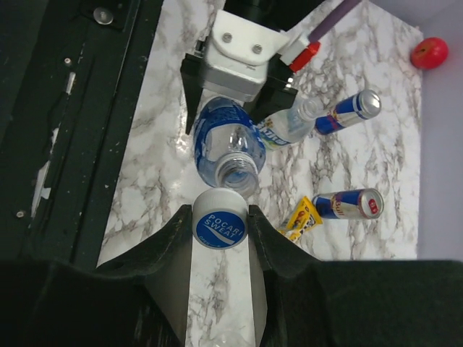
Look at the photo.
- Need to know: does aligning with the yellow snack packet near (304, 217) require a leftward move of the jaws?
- no
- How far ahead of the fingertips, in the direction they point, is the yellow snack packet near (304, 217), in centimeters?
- around 20 centimeters
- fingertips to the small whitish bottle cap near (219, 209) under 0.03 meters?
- yes
